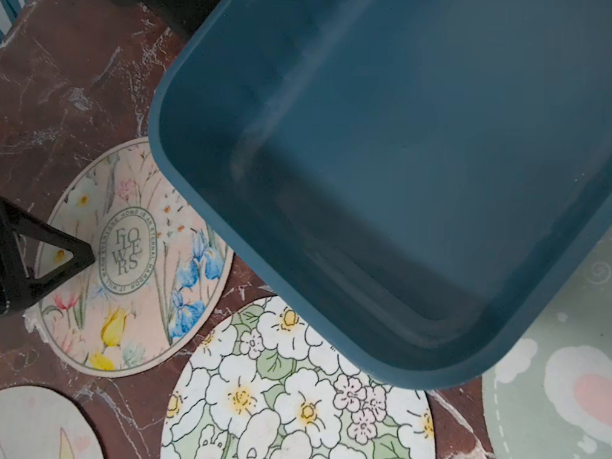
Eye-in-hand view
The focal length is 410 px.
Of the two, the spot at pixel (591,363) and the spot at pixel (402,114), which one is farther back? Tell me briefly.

The spot at pixel (402,114), by depth.

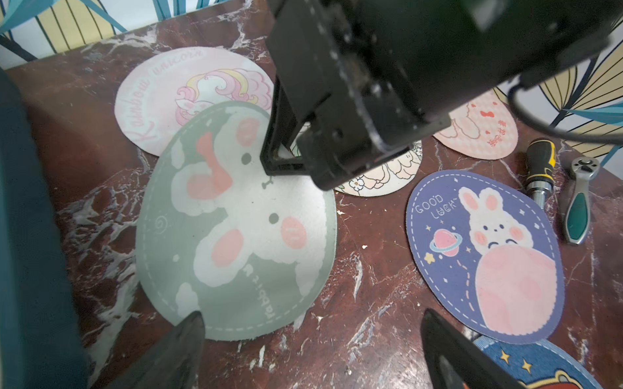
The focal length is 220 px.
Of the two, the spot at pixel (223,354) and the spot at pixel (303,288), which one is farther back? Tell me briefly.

The spot at pixel (223,354), by depth.

